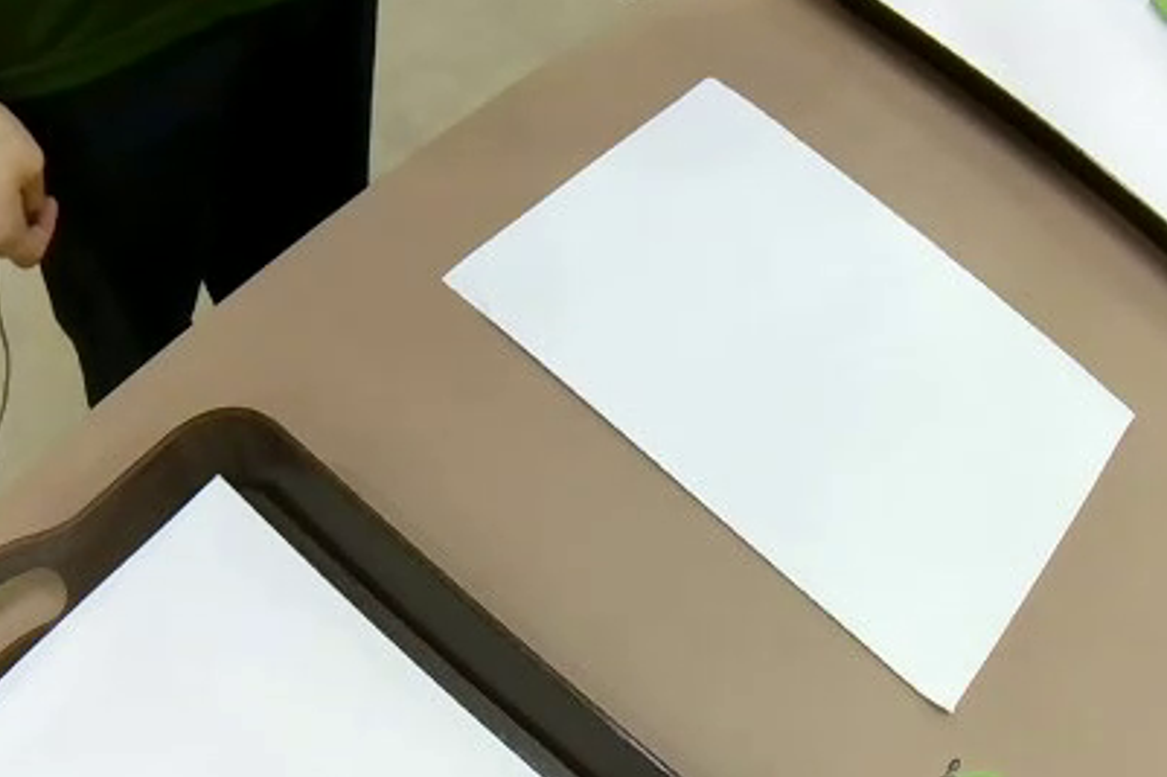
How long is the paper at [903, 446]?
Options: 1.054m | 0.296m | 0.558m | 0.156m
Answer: 0.296m
